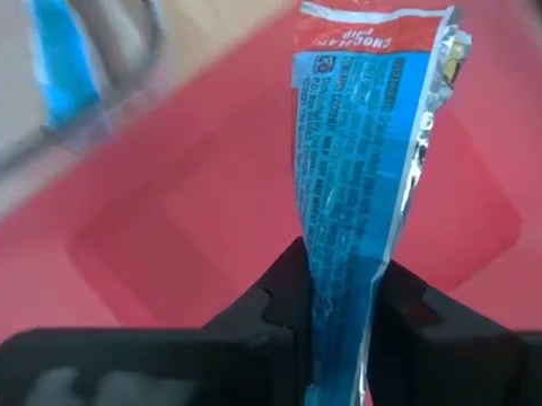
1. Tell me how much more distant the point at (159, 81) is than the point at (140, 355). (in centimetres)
15.8 centimetres
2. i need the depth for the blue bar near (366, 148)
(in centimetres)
7.1 centimetres
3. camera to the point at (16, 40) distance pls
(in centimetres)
18.9 centimetres
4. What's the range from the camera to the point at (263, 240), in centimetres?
19.4 centimetres
